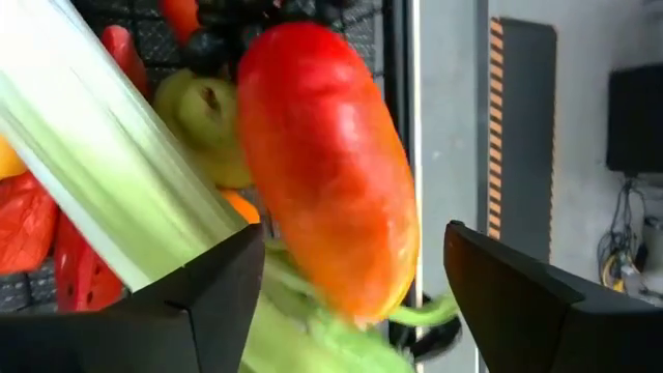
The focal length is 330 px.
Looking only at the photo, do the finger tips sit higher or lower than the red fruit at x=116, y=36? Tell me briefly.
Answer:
In the photo, the finger tips appear lower than the red fruit at x=116, y=36.
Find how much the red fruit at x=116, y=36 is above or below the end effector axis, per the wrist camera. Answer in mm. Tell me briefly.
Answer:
Go 66 millimeters up.
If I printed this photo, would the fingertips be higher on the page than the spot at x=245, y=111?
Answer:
No.
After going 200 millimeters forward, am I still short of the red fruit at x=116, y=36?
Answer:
no
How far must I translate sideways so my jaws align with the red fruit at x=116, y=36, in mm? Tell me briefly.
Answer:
From here, 111 millimeters left.
